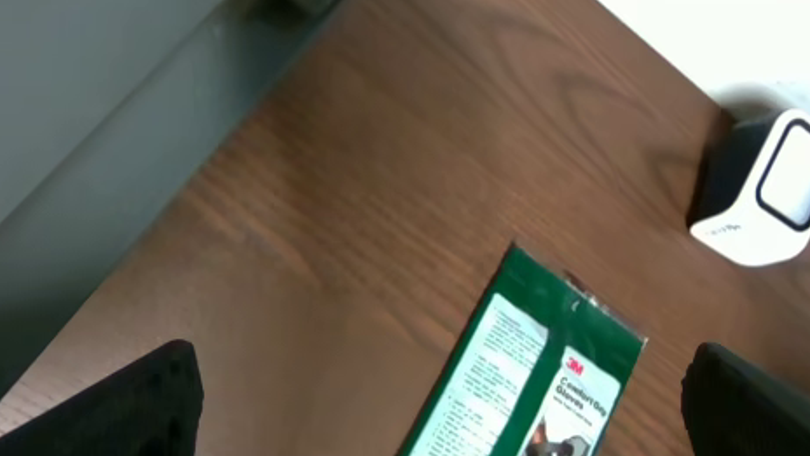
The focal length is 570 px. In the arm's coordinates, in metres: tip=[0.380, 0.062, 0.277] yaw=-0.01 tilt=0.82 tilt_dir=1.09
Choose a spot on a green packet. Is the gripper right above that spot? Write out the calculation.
Green packet: pixel (529, 388)
Spot straight below the gripper: (236, 333)
Gap right in the image ≈ 0.201 m
Gap up in the image ≈ -0.037 m
Image right, in the arm's axes = (cos(yaw), sin(yaw)) = (cos(-0.01), sin(-0.01)) = (1.000, -0.010)
Image up, in the arm's axes = (-sin(yaw), cos(yaw)) = (0.010, 1.000)
Move = gap right * image right + gap up * image up = 0.201 * (1.000, -0.010) + (-0.037) * (0.010, 1.000) = (0.201, -0.039) m
New position = tip + move = (0.380, 0.062) + (0.201, -0.039) = (0.581, 0.023) m
Length of the move = sqrt(0.201^2 + (-0.039)^2) = 0.205 m
Lined up (within 0.02 m)? 0.205 >= 0.02, so no
